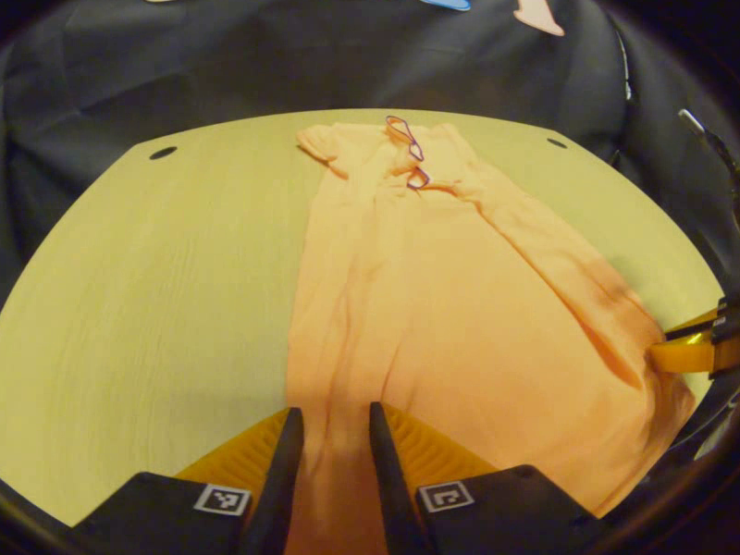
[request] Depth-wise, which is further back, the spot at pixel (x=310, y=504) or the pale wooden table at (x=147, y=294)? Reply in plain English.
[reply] Of the spot at pixel (x=310, y=504) and the pale wooden table at (x=147, y=294), the one farther from the camera is the pale wooden table at (x=147, y=294).
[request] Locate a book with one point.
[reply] I can't see the book here.
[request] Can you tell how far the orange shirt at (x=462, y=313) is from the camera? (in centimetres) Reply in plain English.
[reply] From the viewpoint of this photo, the orange shirt at (x=462, y=313) is 20.1 centimeters away.
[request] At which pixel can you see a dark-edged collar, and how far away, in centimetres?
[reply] (x=408, y=139), 35.3 centimeters
